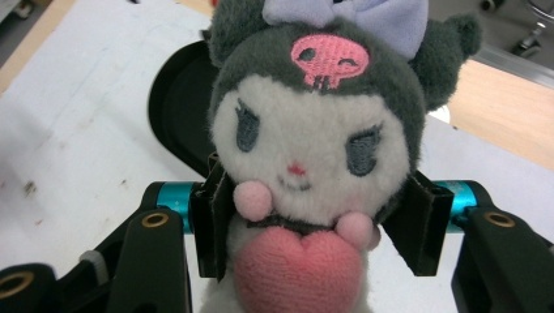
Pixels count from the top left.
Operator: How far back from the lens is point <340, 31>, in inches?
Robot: 3 in
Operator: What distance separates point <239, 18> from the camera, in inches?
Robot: 3 in
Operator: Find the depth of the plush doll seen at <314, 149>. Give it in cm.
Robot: 6 cm
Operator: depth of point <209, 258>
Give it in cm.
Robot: 7 cm
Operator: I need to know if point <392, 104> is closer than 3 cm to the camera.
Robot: no
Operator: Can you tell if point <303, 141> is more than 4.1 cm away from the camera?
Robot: yes
